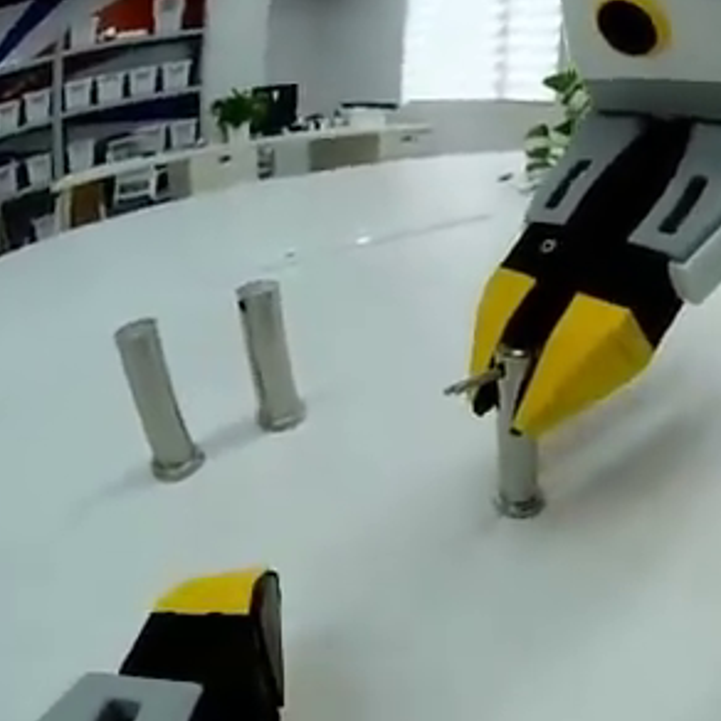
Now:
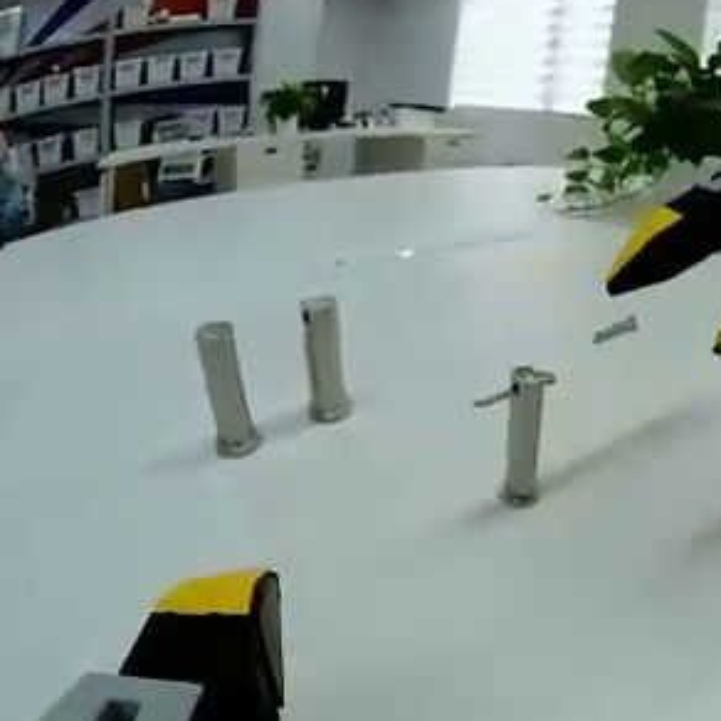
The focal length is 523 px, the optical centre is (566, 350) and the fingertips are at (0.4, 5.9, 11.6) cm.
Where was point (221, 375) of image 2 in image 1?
[149, 384]
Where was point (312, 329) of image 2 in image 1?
[251, 325]
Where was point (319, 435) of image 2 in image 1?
[269, 445]
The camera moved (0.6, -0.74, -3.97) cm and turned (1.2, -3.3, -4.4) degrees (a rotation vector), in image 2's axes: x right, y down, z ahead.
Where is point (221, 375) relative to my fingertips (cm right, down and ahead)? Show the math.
Same point in image 1: (149, 384)
Lens distortion: too large to triangulate
Estimated depth ≈ 20.4 cm
Right of the camera ≈ -16.0 cm
Down from the camera ≈ 1.1 cm
From the fingertips = (right, down, depth) - fingertips = (-16.0, 1.1, 20.4) - (0.4, 5.9, 11.6) = (-16.4, -4.8, 8.8) cm
Is that point where the fingertips would close? no
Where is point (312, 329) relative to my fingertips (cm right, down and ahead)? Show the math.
Same point in image 1: (251, 325)
Lens distortion: too large to triangulate
Estimated depth ≈ 23.6 cm
Right of the camera ≈ -12.5 cm
Down from the camera ≈ -1.0 cm
From the fingertips = (right, down, depth) - fingertips = (-12.5, -1.0, 23.6) - (0.4, 5.9, 11.6) = (-12.9, -6.9, 12.0) cm
Is that point where the fingertips would close? no
